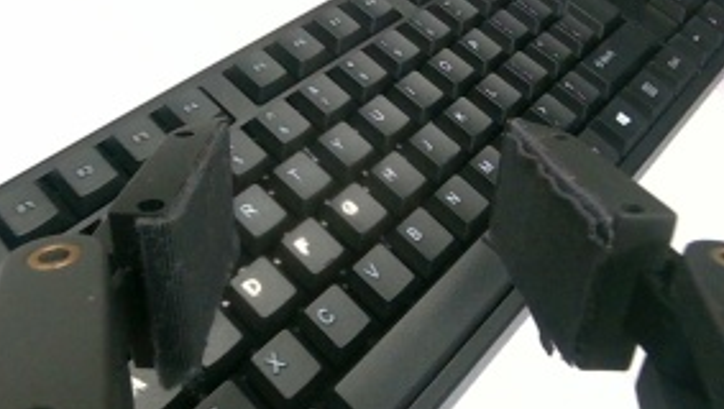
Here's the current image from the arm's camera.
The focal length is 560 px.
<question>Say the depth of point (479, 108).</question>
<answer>Close to 20.0 centimetres.</answer>
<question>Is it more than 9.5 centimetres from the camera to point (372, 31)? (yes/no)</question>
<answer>yes</answer>
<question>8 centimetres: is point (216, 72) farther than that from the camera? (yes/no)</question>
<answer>yes</answer>
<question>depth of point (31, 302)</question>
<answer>About 6.5 centimetres.</answer>
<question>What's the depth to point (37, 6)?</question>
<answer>Estimated at 21.3 centimetres.</answer>
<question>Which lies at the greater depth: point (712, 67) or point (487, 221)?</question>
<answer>Point (712, 67) is more distant.</answer>
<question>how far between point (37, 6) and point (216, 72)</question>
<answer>They're about 9.1 centimetres apart.</answer>
